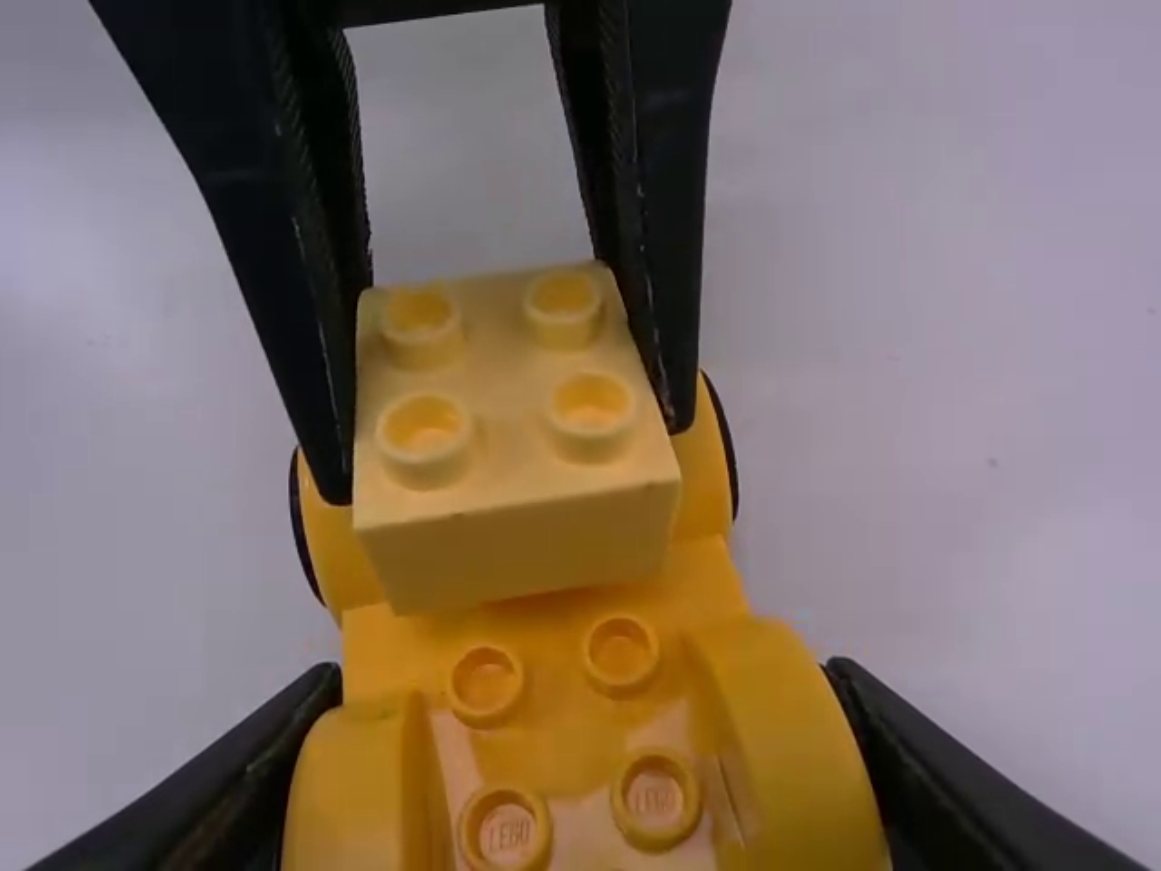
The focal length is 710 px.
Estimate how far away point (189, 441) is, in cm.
13.4
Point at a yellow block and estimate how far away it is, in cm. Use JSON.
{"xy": [517, 472], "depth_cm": 7.5}
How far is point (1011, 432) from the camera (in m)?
0.125
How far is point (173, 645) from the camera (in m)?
0.111
